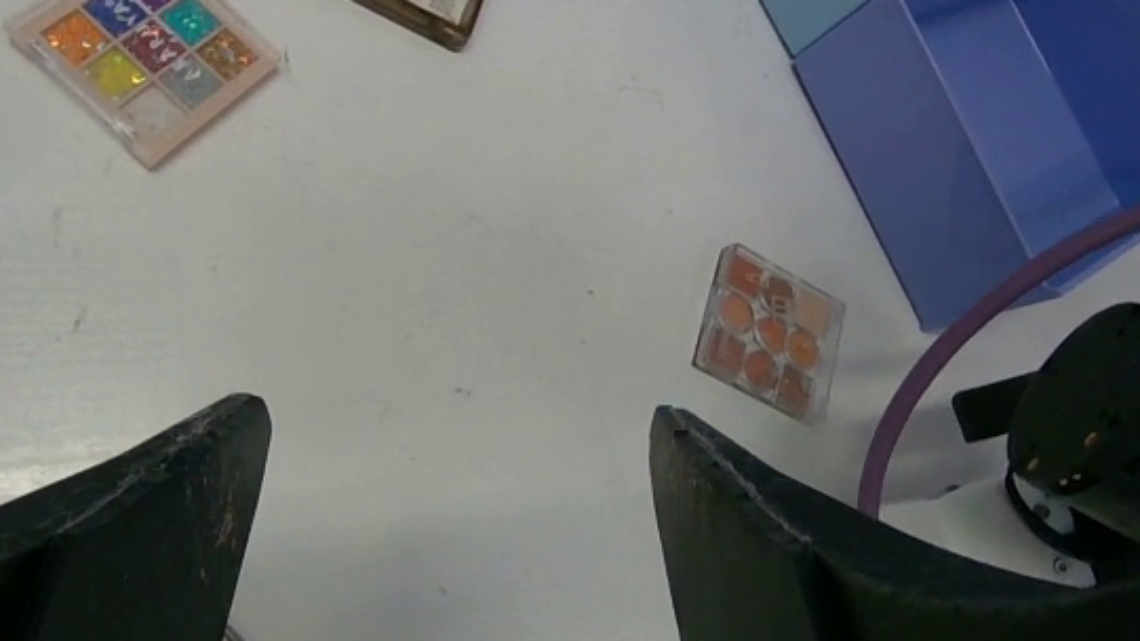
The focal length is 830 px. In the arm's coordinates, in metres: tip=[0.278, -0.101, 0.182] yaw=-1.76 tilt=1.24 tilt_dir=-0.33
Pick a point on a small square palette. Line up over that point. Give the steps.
Small square palette: at (138, 36)
Spot straight below the gripper: (288, 512)
Offset right in the picture ≈ -0.075 m
Offset up in the picture ≈ 0.174 m
Picture right, in the arm's axes = (cos(yaw), sin(yaw)) = (cos(-1.76), sin(-1.76)) = (-0.188, -0.982)
Picture up, in the arm's axes = (-sin(yaw), cos(yaw)) = (0.982, -0.188)
Move = offset right × picture right + offset up × picture up = -0.075 × (-0.188, -0.982) + 0.174 × (0.982, -0.188) = (0.185, 0.041) m
Target = tip + move = (0.278, -0.101) + (0.185, 0.041) = (0.463, -0.060) m
Length of the move = √(0.185² + 0.041²) = 0.189 m
Lined up before moving (within 0.02 m)? 0.189 ≥ 0.02, so no
